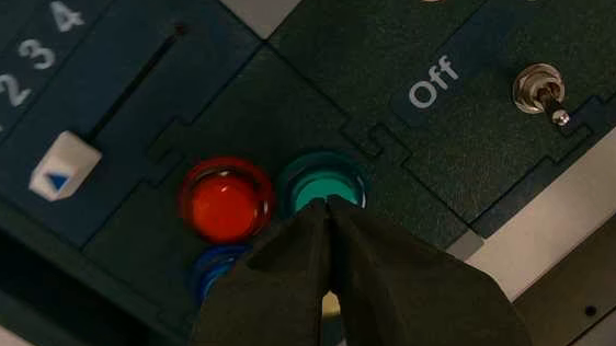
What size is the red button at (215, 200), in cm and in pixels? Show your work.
Physical size: about 3.1 cm
Edge pixels: (180, 200), (272, 200)
Size in the image = 272 - 180 = 92 px
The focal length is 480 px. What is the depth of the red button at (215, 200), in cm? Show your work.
Distance from the camera = focal length * physical size / size in the image = 480 * 3.1 / 92 = 16.2 cm
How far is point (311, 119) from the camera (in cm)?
15.8
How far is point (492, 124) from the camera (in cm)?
16.1
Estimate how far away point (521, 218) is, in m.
0.27
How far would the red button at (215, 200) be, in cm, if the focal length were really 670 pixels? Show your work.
Distance from the camera = focal length * physical size / size in the image = 670 * 3.1 / 92 = 22.6 cm
